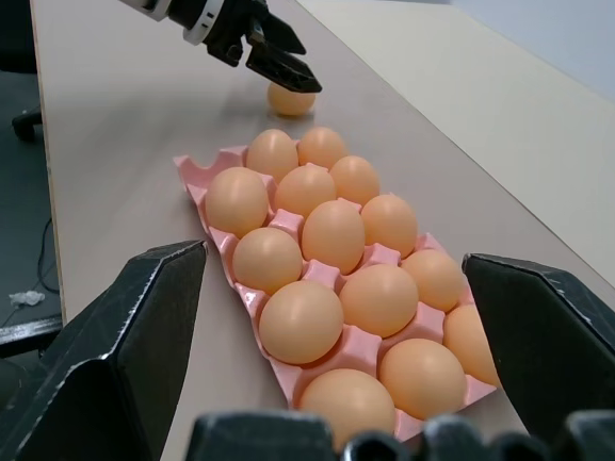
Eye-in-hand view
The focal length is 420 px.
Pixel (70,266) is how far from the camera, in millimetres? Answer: 258 millimetres from the camera.
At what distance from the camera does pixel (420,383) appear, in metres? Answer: It's roughly 0.196 metres from the lens.
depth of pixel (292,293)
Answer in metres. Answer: Approximately 0.208 metres.
